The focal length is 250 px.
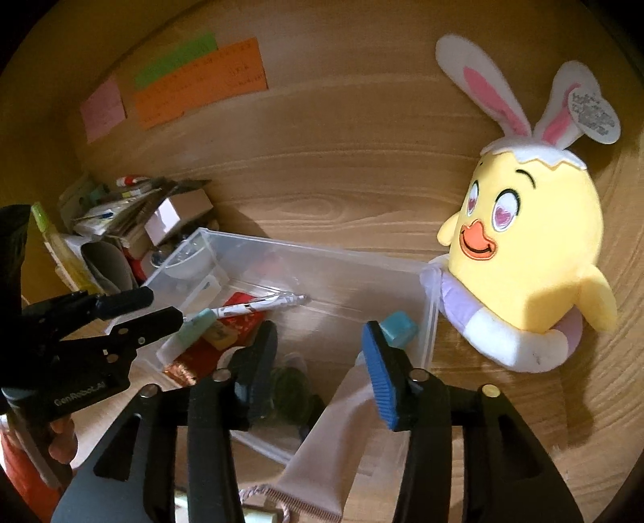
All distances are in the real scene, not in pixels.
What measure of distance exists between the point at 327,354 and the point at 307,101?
0.813ft

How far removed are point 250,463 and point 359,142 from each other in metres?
0.312

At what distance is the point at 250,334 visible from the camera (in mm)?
237

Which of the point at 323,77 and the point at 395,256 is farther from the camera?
the point at 395,256

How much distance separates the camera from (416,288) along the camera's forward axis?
7.96 inches

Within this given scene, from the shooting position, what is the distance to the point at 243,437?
0.348 ft

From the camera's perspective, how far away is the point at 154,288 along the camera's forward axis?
0.709 feet

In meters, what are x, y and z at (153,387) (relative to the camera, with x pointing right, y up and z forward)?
(-0.058, -0.042, 0.066)

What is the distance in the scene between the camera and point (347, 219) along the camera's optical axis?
29.7 centimetres

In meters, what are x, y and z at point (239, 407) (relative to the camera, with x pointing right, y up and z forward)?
(-0.025, -0.044, 0.067)

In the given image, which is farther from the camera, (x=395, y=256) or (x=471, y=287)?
(x=395, y=256)

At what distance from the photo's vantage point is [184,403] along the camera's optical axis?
0.218 feet

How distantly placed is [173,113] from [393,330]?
0.352 m

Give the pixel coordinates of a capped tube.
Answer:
(345, 406)

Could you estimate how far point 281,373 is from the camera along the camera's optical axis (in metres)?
0.144

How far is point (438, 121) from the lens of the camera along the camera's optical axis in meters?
0.191

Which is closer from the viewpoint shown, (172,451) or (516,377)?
(172,451)

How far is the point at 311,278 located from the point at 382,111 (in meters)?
0.180
